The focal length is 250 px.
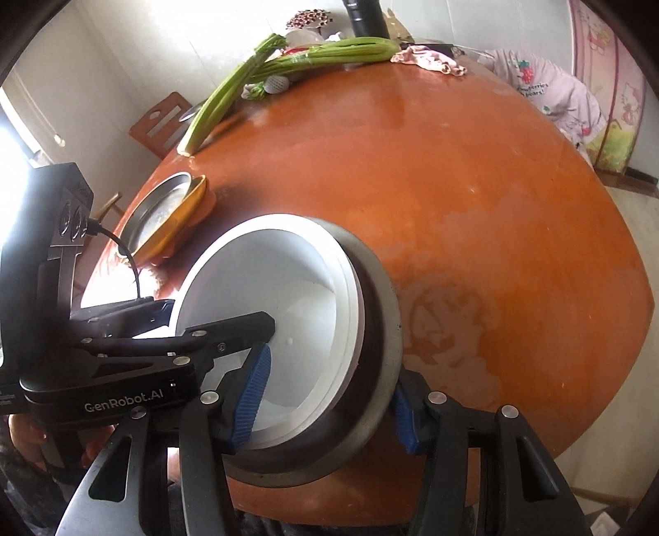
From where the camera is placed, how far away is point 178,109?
3.155ft

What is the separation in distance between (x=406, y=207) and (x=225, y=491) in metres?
0.210

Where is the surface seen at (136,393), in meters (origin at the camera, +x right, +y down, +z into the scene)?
(-0.067, 0.039, 0.065)

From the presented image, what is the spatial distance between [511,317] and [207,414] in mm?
168

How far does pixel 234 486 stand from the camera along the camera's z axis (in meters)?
0.125

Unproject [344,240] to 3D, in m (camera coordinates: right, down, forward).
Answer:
(0.009, -0.019, 0.116)

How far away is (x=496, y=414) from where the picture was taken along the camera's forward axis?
0.204 ft

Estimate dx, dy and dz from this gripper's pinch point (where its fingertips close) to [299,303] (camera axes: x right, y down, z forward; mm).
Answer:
(-15, -25, 13)

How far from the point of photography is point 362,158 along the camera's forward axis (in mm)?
245

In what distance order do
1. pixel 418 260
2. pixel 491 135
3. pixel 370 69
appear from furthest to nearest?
pixel 370 69, pixel 491 135, pixel 418 260

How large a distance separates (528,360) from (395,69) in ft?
1.919

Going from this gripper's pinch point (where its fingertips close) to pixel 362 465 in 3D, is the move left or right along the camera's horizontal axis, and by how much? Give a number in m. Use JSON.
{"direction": "right", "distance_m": 0.020}

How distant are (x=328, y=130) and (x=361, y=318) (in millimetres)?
306

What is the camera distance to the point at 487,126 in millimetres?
223

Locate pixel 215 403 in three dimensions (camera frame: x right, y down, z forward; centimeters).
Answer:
(-3.6, 4.0, 7.2)

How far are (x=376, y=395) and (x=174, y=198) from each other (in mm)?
340

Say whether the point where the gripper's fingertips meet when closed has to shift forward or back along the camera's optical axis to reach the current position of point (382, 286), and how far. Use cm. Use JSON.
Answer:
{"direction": "back", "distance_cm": 2.7}

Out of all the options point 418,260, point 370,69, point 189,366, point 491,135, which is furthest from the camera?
point 370,69

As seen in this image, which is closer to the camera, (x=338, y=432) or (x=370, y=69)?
(x=338, y=432)

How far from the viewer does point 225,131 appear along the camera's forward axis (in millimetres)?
442

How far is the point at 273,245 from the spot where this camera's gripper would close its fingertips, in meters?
0.063

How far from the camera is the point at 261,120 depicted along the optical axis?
1.330 ft

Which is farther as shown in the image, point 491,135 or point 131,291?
point 131,291

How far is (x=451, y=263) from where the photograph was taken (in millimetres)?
160

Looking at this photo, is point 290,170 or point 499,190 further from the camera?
point 290,170

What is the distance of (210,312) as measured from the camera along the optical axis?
141 mm

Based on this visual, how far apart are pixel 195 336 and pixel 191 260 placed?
0.577 feet
